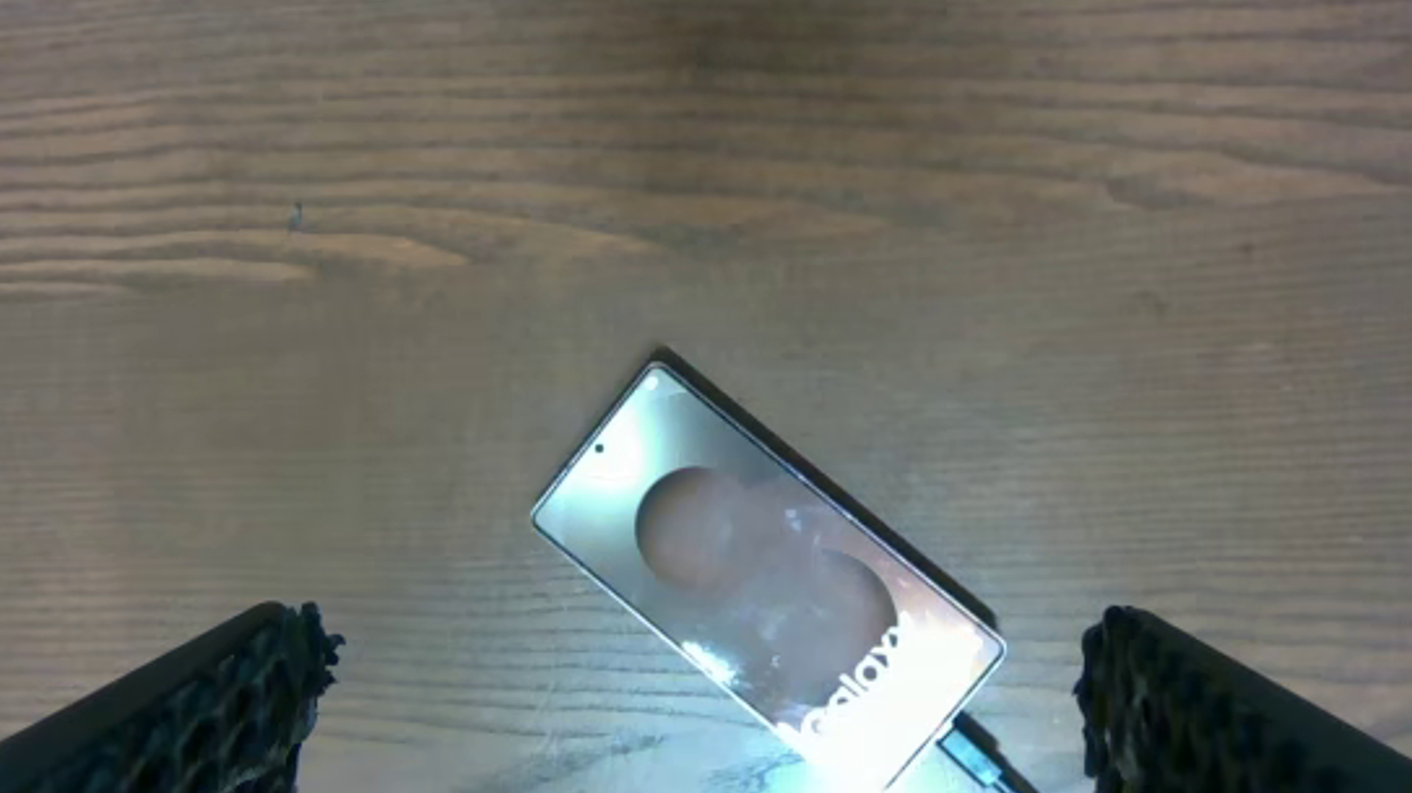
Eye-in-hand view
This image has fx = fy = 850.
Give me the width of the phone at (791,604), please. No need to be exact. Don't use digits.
Eight centimetres
